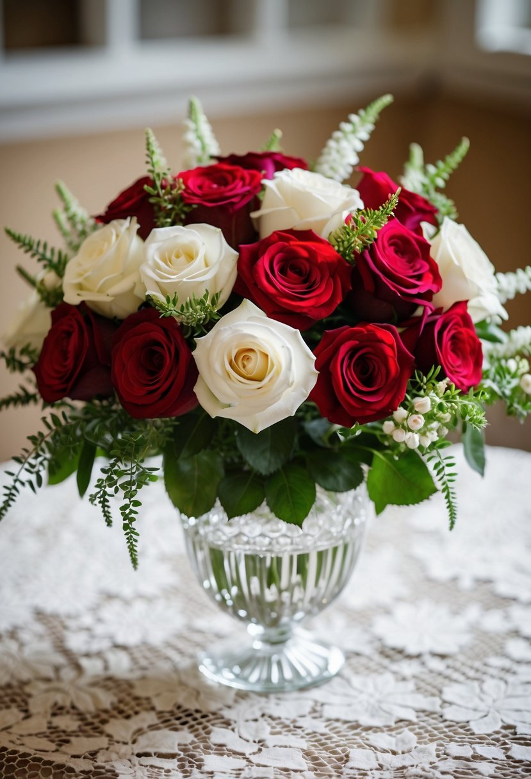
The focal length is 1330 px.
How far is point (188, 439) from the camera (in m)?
0.966
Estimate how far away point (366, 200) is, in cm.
99.5
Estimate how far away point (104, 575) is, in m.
1.200
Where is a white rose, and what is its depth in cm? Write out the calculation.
Pixel: (252, 368)
Edges: (205, 336), (299, 404)
Size in the image = sqrt((299 - 205)**2 + (404 - 336)**2) = 116 px
Physical size ~ 7.7 cm
Distance from the camera = focal length * physical size / size in the image = 1330 * 7.7 / 116 = 88.3 cm
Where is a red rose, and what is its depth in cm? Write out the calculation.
Pixel: (293, 277)
Edges: (237, 266), (350, 287)
Size in the image = sqrt((350 - 237)**2 + (287 - 266)**2) = 115 px
Physical size ~ 7.8 cm
Distance from the camera = focal length * physical size / size in the image = 1330 * 7.8 / 115 = 90.2 cm
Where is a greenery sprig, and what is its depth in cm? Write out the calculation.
Pixel: (163, 186)
Edges: (148, 127), (174, 223)
Size in the image = sqrt((174 - 148)**2 + (223 - 127)**2) = 99 px
Physical size ~ 7.3 cm
Distance from the camera = focal length * physical size / size in the image = 1330 * 7.3 / 99 = 98.1 cm
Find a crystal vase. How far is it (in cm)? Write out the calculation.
Pixel: (277, 587)
Edges: (244, 688), (318, 489)
Size in the image = sqrt((318 - 244)**2 + (688 - 489)**2) = 212 px
Physical size ~ 16.7 cm
Distance from the camera = focal length * physical size / size in the image = 1330 * 16.7 / 212 = 104.8 cm
